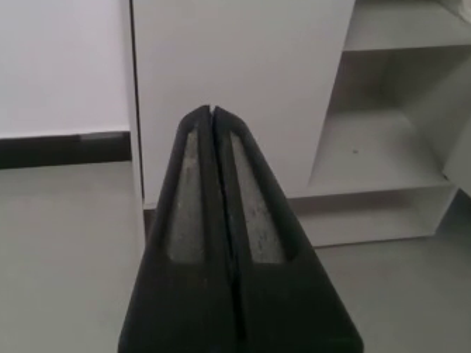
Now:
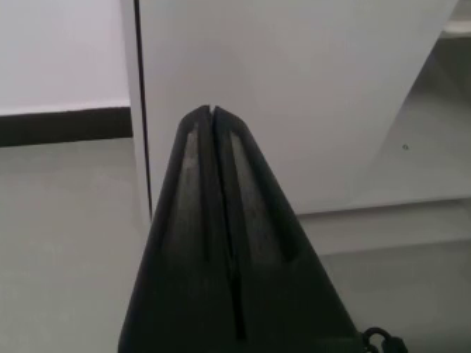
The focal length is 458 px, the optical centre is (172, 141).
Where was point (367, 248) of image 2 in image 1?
[330, 241]
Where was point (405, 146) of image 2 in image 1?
[351, 149]
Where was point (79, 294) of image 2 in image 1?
[83, 281]
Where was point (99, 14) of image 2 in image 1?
[103, 51]
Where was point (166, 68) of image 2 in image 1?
[154, 59]
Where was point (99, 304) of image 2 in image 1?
[100, 288]
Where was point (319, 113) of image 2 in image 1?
[268, 100]
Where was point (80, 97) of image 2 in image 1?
[86, 122]
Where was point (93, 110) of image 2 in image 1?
[96, 133]
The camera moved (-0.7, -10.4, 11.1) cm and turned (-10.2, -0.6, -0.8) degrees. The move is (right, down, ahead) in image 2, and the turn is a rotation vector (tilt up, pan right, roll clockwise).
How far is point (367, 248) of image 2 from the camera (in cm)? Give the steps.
In image 1: (330, 241)
Lens distortion: small
With the camera's turn undone = (330, 241) rotated by (10.2, 0.6, 0.8) degrees = (331, 160)
Disparity in y = 160 - 248 = -88 px
Pixels from centre = 160 - 141 = 19 px
Depth = (focal length * move down - pixels from centre * move ahead) / disparity = (458 * (-10.4) - 19 * 11.1) / (-88) = (-4763.2 - 210.9) / (-88) = -4974.1 / (-88) = 56.5 cm
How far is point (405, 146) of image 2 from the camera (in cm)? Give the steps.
In image 1: (351, 149)
Lens distortion: small
With the camera's turn undone = (351, 149) rotated by (10.2, 0.6, 0.8) degrees = (359, 69)
Disparity in y = 69 - 146 = -77 px
Pixels from centre = 69 - 141 = -72 px
Depth = (focal length * move down - pixels from centre * move ahead) / disparity = (458 * (-10.4) - (-72) * 11.1) / (-77) = (-4763.2 - (-799.2)) / (-77) = -3964 / (-77) = 51.5 cm
